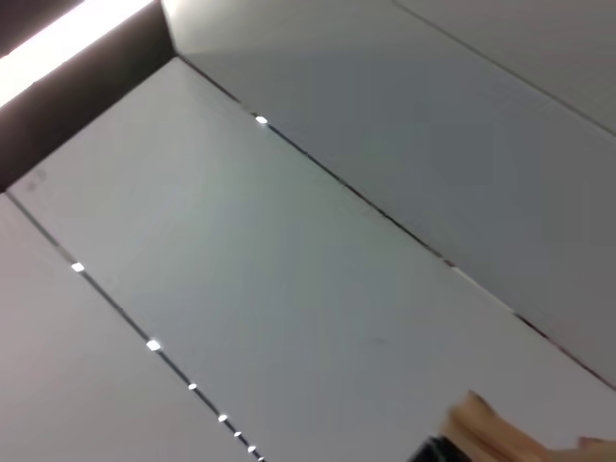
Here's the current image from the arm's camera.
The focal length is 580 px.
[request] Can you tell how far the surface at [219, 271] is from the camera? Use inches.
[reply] The surface at [219, 271] sits about 37.8 inches away.
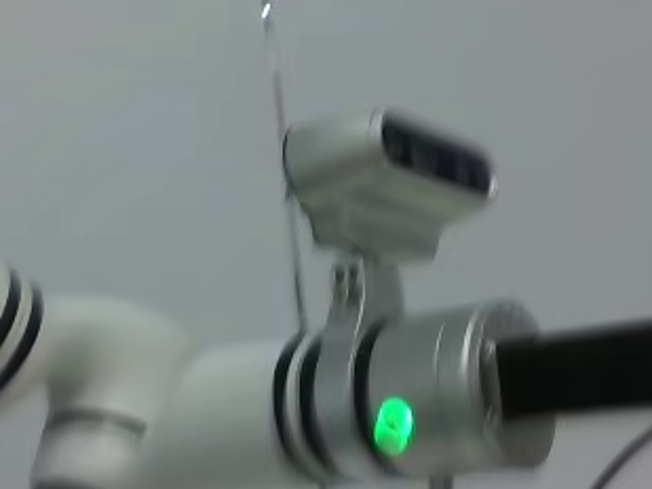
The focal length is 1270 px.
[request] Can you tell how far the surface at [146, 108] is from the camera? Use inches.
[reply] The surface at [146, 108] sits about 31.7 inches away.
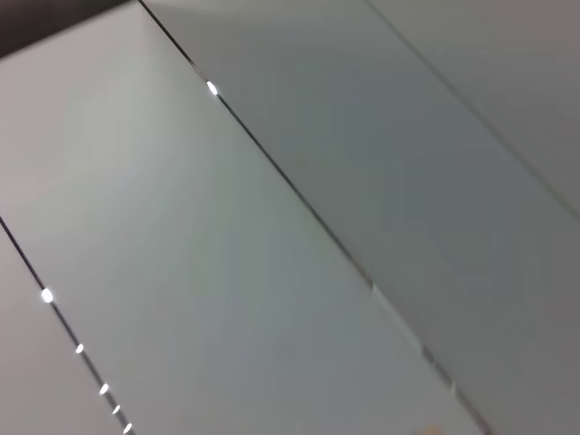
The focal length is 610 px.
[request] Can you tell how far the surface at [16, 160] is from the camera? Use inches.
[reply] The surface at [16, 160] sits about 38.9 inches away.
